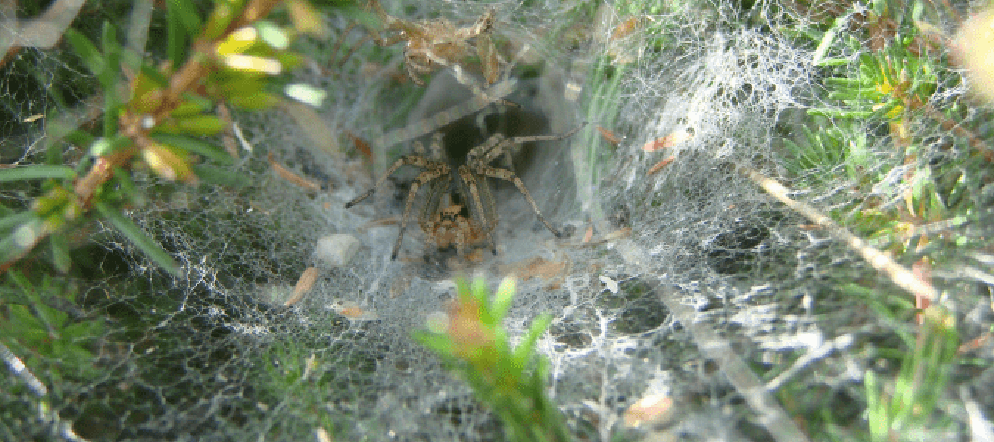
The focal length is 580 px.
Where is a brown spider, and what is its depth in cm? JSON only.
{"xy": [466, 189], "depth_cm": 9.0}
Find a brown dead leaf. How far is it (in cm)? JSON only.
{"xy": [539, 270], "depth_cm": 7.8}
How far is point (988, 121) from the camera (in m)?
0.053
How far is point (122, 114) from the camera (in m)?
0.044
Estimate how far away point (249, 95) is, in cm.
4.5
